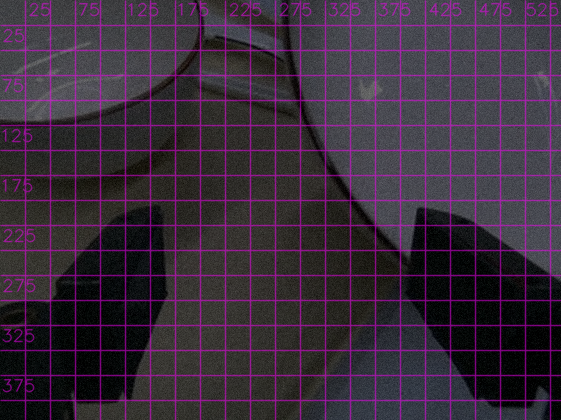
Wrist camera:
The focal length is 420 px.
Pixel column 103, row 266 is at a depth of 2.6 in.
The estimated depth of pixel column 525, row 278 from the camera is 2.8 in.
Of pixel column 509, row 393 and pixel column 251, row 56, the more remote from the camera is pixel column 251, row 56.
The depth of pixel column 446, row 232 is 3.4 in.
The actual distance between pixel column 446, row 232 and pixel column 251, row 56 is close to 10.3 in.
